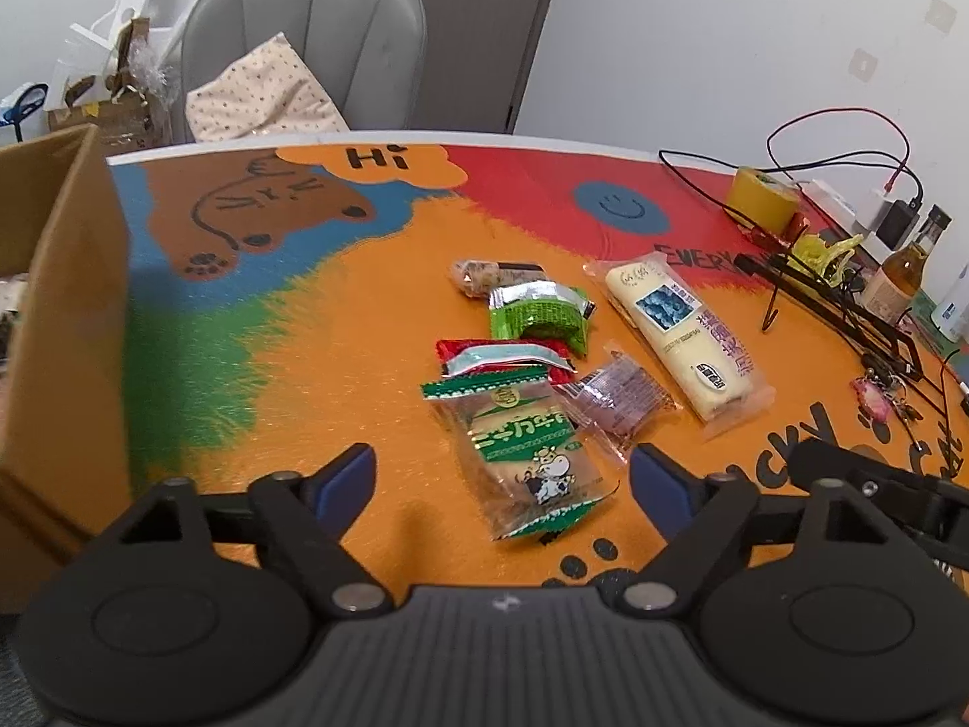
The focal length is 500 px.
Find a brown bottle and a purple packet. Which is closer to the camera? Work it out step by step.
Brown bottle: pixel (906, 265), depth ≈ 38.1 cm
Purple packet: pixel (617, 395), depth ≈ 23.3 cm
Comparison: 23.3 < 38.1
Closer to the camera: purple packet
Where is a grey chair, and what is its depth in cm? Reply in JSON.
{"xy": [308, 39], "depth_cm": 80.0}
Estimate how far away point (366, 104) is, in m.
0.852
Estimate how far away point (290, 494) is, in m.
0.089
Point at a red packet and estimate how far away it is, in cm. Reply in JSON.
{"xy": [503, 356], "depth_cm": 24.5}
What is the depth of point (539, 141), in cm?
51.5
